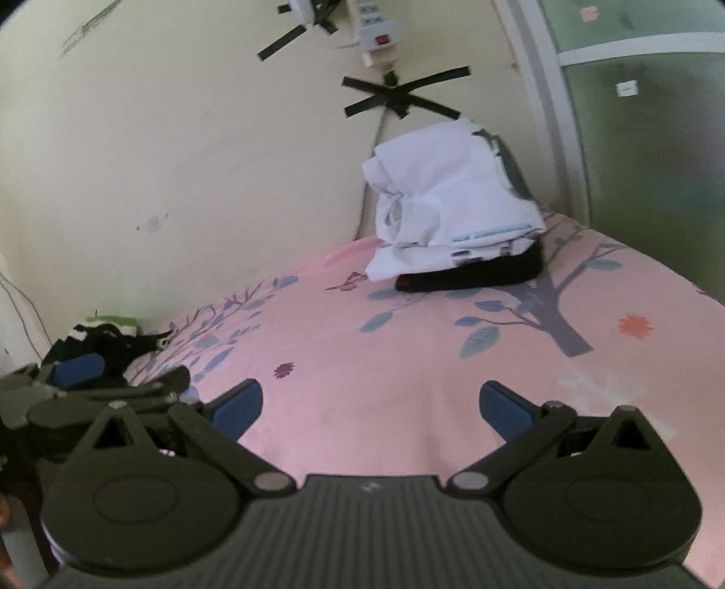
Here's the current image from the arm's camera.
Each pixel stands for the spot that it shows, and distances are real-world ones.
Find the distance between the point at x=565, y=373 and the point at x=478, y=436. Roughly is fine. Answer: around 9 cm
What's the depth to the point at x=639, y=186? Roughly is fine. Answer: around 41 cm
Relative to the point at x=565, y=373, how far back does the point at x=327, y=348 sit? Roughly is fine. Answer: around 16 cm
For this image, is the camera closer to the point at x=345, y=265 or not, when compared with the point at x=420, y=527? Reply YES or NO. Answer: NO
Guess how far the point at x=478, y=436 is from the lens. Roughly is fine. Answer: around 22 cm
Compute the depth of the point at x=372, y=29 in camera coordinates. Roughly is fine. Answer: around 38 cm
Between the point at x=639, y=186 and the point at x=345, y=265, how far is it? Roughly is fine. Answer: around 55 cm
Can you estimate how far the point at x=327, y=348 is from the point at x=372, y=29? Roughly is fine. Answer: around 47 cm
